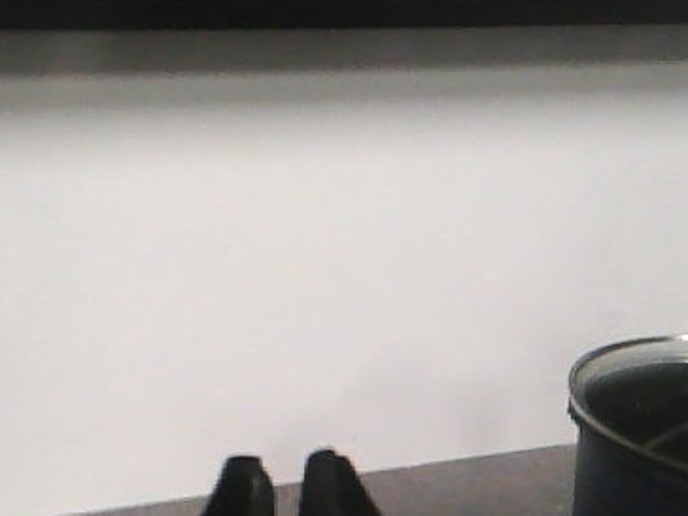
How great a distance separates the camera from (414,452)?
661mm

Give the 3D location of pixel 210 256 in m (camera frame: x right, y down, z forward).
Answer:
(-0.082, -0.001, 0.566)

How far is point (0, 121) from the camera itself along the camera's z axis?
50.0 cm

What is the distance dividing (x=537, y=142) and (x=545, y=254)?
0.079 m

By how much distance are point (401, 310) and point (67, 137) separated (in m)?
0.246

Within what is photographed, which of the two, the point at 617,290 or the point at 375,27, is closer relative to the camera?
the point at 375,27

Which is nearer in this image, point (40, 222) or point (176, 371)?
point (40, 222)

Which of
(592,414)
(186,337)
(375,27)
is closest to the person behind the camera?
(592,414)

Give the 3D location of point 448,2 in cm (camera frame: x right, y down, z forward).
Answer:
(5.7, -13.9, 51.3)

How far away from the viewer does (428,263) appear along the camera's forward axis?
2.045 feet

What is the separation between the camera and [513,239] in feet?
2.103

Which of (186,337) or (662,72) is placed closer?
(186,337)

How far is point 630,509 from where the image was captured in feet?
1.200

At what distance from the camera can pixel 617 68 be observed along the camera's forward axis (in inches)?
25.03

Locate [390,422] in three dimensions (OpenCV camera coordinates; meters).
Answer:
(0.032, 0.114, 0.647)

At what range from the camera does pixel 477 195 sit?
623 mm

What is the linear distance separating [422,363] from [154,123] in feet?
0.812

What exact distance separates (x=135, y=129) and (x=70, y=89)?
0.042 meters

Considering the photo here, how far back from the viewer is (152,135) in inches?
21.01

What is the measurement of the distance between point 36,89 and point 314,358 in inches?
9.56

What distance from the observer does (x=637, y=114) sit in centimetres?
64.9

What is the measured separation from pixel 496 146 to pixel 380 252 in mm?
103

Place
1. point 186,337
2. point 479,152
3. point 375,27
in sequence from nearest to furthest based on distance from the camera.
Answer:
point 375,27 < point 186,337 < point 479,152
